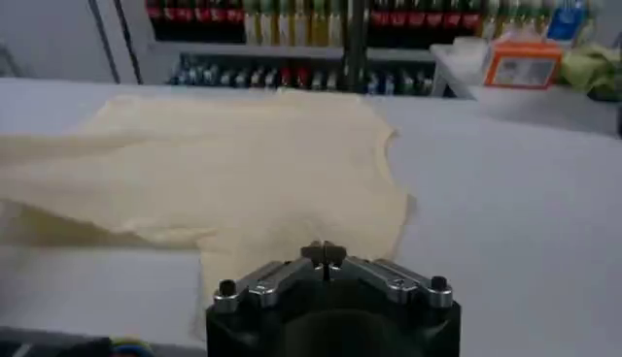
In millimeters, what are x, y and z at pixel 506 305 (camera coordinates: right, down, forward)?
(176, 110, 292)

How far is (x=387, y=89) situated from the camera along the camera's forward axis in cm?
144.9

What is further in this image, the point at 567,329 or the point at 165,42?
the point at 165,42

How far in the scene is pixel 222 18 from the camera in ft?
4.494

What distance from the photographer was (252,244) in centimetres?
35.0

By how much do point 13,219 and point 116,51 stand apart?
2.219 meters

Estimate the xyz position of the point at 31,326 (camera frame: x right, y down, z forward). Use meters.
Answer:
(-0.239, 0.120, 0.269)

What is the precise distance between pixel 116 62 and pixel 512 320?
261.9 centimetres

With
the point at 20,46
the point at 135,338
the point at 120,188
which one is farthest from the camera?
the point at 20,46

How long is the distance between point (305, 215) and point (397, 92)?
1233 mm

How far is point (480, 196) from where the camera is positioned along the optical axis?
42.7 cm

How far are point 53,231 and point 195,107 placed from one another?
370mm

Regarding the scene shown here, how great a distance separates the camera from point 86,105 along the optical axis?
66.5 cm

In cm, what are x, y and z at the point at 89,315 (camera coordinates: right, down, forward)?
(-19.6, 11.4, 27.8)

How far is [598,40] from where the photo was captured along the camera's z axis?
1.271 meters

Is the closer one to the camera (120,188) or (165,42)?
(120,188)

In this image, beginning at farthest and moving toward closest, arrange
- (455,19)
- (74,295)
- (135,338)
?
(455,19) → (74,295) → (135,338)

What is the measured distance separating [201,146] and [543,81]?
2.618 ft

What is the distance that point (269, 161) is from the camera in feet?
1.612

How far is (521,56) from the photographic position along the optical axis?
0.747 metres

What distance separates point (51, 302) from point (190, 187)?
191 millimetres

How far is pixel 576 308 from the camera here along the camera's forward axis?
0.290 meters

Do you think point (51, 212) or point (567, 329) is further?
point (51, 212)
